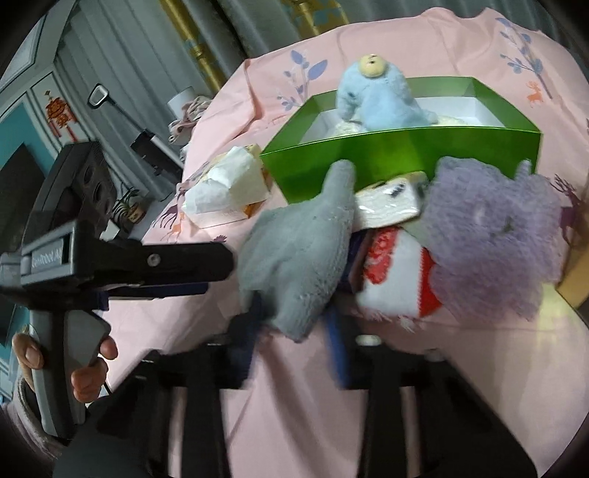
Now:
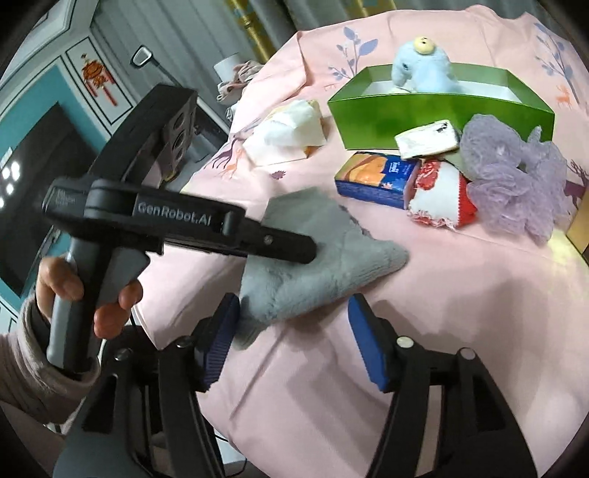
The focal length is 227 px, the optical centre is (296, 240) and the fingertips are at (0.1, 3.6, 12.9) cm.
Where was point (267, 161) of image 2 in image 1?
[208, 223]
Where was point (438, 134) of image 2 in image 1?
[394, 199]
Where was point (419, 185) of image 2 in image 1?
[367, 276]
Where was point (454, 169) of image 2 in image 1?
[414, 244]
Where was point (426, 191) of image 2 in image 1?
[376, 285]
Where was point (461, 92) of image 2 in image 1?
[421, 121]
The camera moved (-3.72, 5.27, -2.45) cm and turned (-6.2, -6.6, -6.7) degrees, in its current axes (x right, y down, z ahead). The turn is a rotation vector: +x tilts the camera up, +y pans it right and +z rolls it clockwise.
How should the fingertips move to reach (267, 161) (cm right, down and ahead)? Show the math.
Match in image 1: (208, 223)
Lens distortion: too large to triangulate
Depth ≈ 32.8 cm
Right of the camera ≈ -4.3 cm
Down from the camera ≈ -12.1 cm
From the fingertips = (right, down, depth) - fingertips = (-4.3, -12.1, 32.8) - (0.1, 3.6, 12.9) = (-4.4, -15.7, 19.9) cm
Would the fingertips close on that exact spot? no
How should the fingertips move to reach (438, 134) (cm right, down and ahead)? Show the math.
Match in image 1: (394, 199)
Lens distortion: too large to triangulate
Depth ≈ 13.3 cm
Right of the camera ≈ 10.9 cm
Down from the camera ≈ -8.1 cm
From the fingertips = (right, down, depth) - fingertips = (10.9, -8.1, 13.3) - (0.1, 3.6, 12.9) = (10.8, -11.7, 0.4) cm
Would the fingertips close on that exact spot? no
